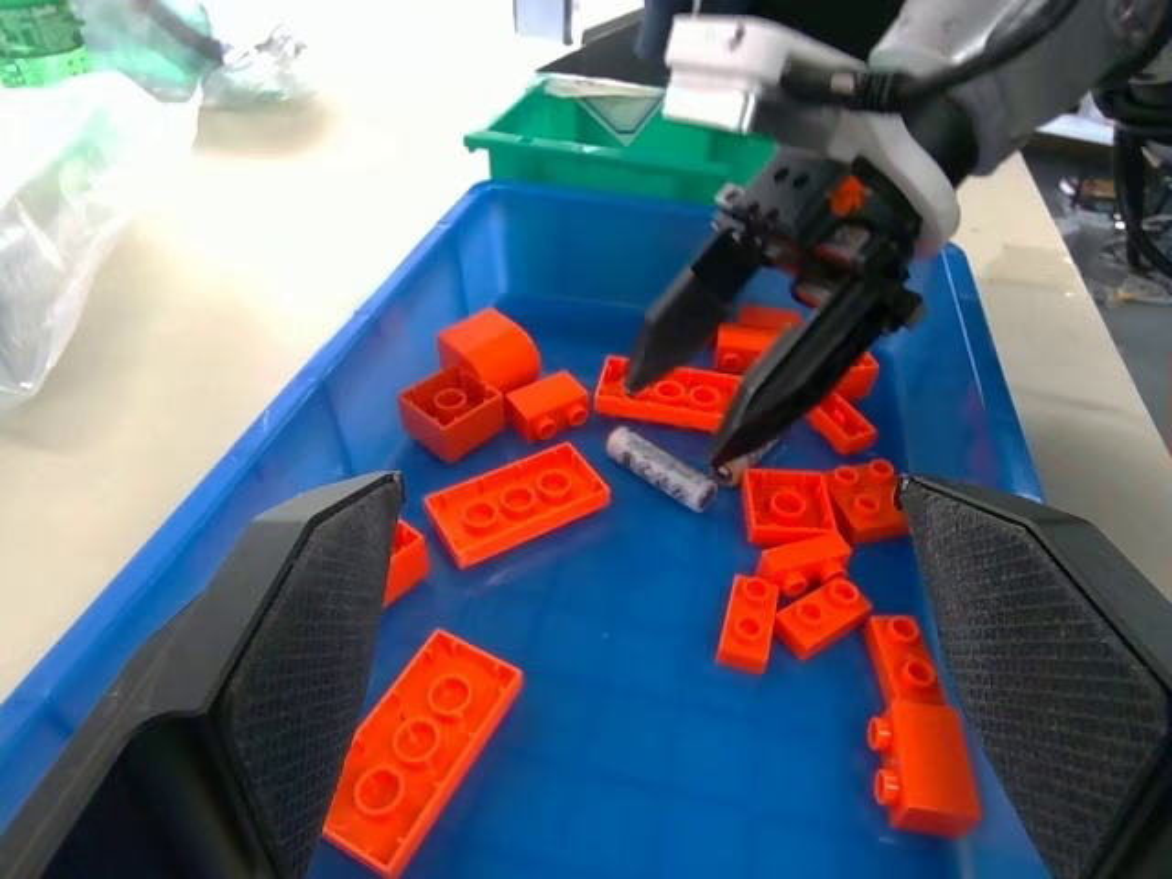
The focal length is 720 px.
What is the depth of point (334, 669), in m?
0.076
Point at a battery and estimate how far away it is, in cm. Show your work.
Position in the image: (636, 453)
Opposite edges: (609, 438), (712, 500)
Size in the image = sqrt((712 - 609)**2 + (500 - 438)**2) = 120 px
Actual size ~ 4.7 cm
Distance from the camera = focal length * actual size / size in the image = 720 * 4.7 / 120 = 28.2 cm
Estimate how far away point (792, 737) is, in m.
0.206
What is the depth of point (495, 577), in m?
0.245
